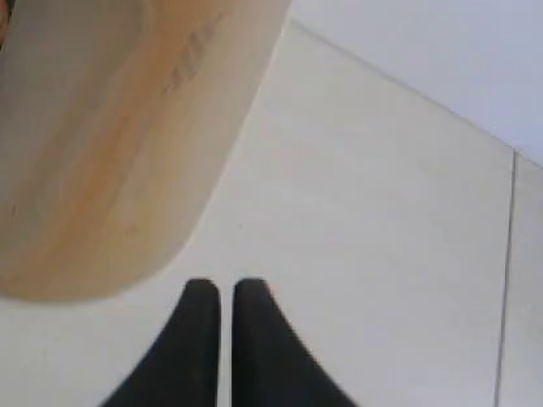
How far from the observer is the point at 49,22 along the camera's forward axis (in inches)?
13.55

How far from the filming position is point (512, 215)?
1.778ft

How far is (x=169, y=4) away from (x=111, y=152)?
94 mm

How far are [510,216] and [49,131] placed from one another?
14.86 inches

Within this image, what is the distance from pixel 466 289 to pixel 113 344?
276 mm

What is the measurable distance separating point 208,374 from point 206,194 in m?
0.140

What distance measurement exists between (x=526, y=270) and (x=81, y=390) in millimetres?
369

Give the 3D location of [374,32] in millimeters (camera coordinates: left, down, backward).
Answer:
(-72, -119, -446)

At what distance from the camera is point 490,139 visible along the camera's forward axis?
0.544 m

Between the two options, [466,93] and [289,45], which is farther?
[466,93]

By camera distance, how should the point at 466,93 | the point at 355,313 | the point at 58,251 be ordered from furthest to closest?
1. the point at 466,93
2. the point at 355,313
3. the point at 58,251

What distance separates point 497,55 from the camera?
0.442 metres

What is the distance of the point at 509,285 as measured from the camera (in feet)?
1.724

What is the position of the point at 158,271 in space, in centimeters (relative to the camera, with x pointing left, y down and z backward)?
(3.6, 2.2, -20.8)

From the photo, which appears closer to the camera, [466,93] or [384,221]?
[384,221]

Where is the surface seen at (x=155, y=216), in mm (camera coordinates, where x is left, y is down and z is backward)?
(44, 5, -241)

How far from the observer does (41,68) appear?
33.8 cm

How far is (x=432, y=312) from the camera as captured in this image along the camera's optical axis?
47.3 centimetres

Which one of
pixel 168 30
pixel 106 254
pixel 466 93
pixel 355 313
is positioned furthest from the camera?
pixel 466 93

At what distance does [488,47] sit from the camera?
435 millimetres

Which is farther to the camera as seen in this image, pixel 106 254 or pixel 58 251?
pixel 58 251

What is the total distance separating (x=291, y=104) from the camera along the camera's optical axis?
17.06 inches

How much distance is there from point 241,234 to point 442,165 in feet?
0.637
